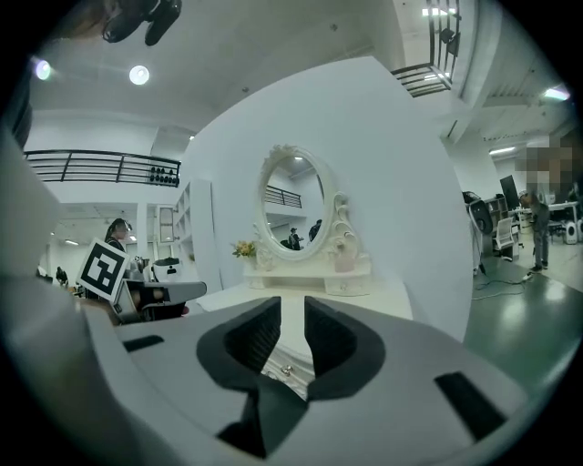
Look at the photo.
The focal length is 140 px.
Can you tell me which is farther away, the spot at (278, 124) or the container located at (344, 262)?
The spot at (278, 124) is deeper.

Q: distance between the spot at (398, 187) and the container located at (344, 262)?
Just about 38.5 cm.

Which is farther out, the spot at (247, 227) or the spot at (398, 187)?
The more distant is the spot at (247, 227).

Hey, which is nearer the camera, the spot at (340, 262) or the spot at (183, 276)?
the spot at (340, 262)

